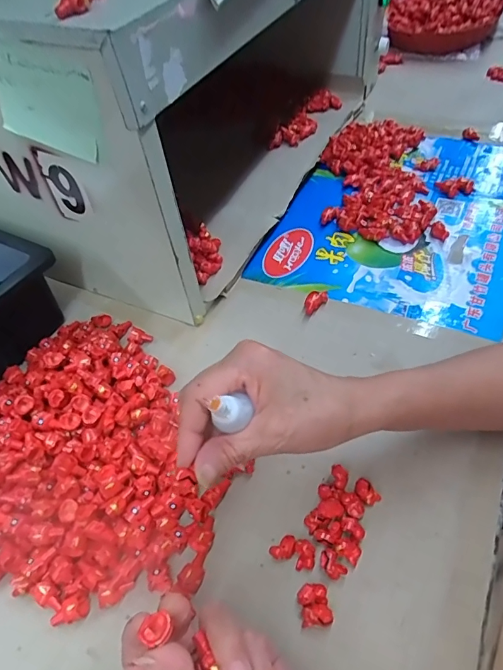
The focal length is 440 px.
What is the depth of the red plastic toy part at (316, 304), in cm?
48.2
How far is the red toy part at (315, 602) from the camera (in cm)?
30.1
